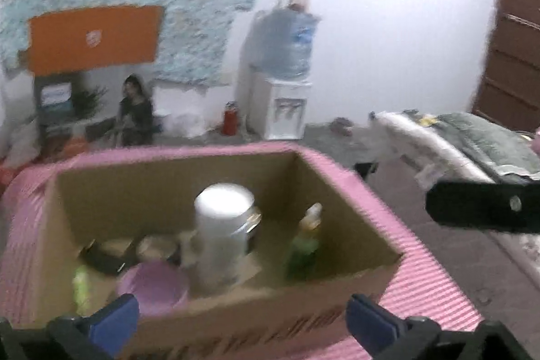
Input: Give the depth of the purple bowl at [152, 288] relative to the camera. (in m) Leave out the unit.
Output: 0.355
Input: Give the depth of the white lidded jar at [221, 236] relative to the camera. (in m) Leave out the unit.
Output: 0.320
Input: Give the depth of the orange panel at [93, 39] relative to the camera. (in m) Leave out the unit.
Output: 0.917
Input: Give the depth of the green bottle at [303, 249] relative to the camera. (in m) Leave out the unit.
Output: 0.368
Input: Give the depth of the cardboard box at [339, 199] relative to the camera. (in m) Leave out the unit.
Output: 0.367
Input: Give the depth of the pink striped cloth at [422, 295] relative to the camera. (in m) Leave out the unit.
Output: 0.397
